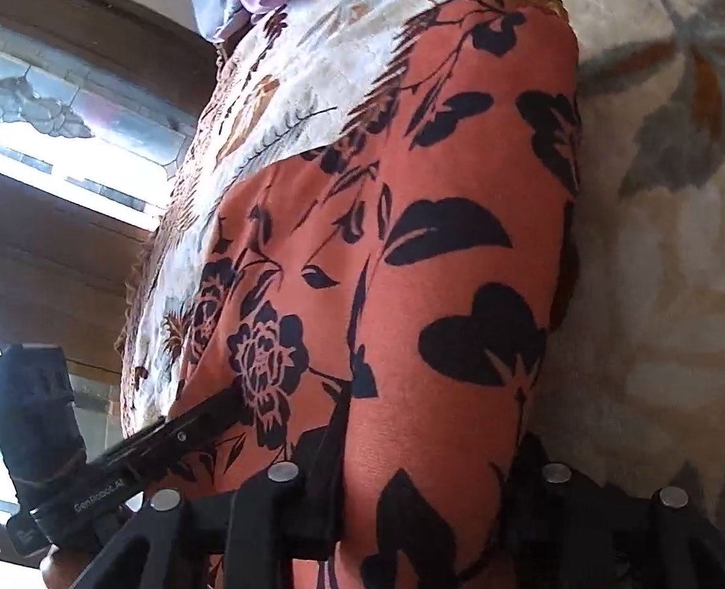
Tell me by how much the surface at <144, 451> is farther from the camera than the surface at <686, 540>. (Unit: inches)
Answer: Depth difference is 4.3 inches.
From this vantage point, how far off is the surface at <290, 547>? (Unit: inches)
Answer: The depth is 2.8 inches.
From the camera's point of view, which is nearer: the surface at <474, 310> or the surface at <144, 417>?
Answer: That would be the surface at <474, 310>.
How far is the surface at <284, 432> from where the picture was taken? (Unit: inches)
Answer: Depth: 5.9 inches.
